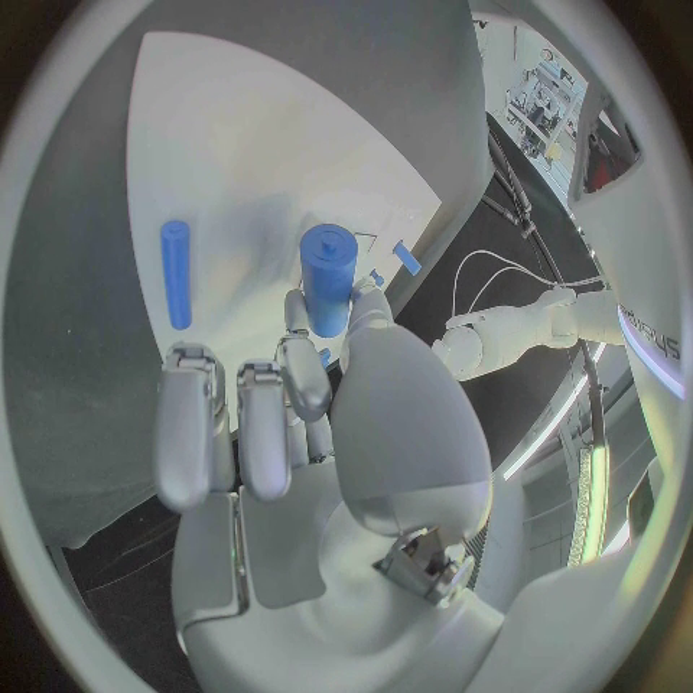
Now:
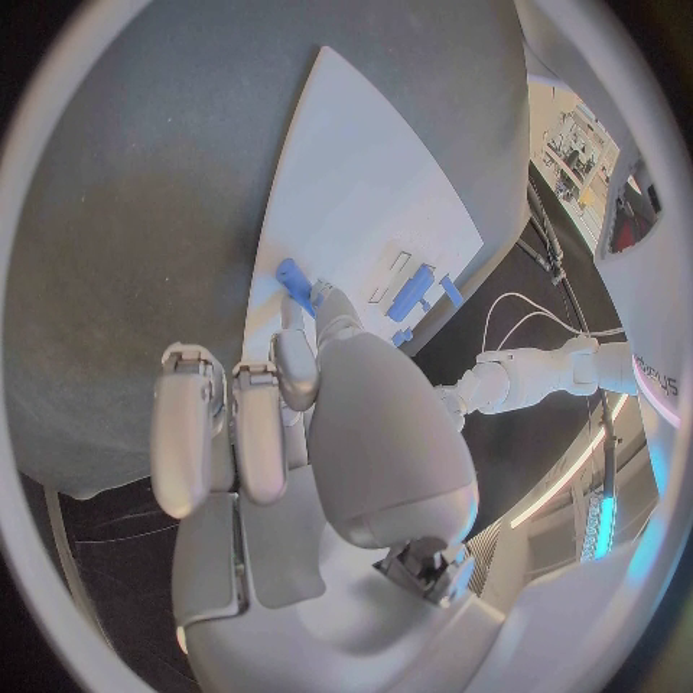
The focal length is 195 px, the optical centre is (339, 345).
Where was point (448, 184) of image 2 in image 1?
[376, 137]
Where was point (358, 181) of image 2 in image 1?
[237, 161]
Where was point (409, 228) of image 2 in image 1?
[332, 199]
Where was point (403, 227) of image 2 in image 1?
[323, 199]
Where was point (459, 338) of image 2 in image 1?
[429, 304]
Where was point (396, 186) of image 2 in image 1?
[296, 153]
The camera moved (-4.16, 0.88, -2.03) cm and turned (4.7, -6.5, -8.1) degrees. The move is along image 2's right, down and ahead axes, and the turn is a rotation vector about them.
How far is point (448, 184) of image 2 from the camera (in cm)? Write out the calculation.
Match in image 1: (376, 137)
Lens distortion: too large to triangulate
Depth: about 13.7 cm
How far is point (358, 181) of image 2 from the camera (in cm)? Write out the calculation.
Match in image 1: (237, 161)
Lens distortion: too large to triangulate
Depth: about 9.9 cm
